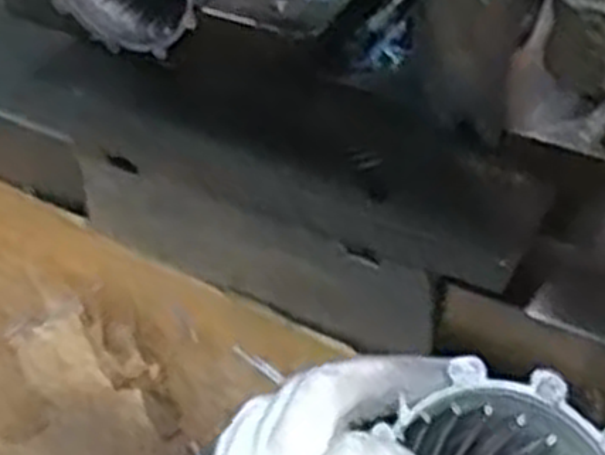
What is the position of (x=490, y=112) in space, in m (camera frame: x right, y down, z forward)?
(0.090, -0.055, 0.530)

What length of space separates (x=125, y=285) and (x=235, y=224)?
0.081 meters

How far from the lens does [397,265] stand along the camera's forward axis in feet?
1.739

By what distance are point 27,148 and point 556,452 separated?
1.386 feet

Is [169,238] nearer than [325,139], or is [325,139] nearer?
[325,139]

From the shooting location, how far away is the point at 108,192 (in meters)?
0.612

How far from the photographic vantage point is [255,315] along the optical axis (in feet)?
1.949

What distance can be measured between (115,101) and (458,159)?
0.190 meters

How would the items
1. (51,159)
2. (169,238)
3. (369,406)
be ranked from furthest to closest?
(51,159)
(169,238)
(369,406)

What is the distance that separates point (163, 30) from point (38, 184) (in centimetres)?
16.0

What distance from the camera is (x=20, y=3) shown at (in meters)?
0.633

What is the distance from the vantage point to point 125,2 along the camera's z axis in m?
0.612

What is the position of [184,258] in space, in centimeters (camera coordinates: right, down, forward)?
(-6.6, 1.7, 61.3)

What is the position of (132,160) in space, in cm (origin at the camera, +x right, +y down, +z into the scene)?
(-9.1, -3.6, 58.1)

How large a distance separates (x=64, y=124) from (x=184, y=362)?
0.151m

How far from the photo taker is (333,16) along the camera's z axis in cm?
55.8

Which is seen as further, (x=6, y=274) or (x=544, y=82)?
(x=6, y=274)

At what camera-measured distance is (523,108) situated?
20.34 inches

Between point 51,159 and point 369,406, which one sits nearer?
point 369,406

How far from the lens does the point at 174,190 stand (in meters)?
0.585

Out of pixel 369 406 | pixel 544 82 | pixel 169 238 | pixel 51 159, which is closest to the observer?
pixel 369 406

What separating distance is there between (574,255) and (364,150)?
0.114 metres

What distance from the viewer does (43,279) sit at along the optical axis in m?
0.619
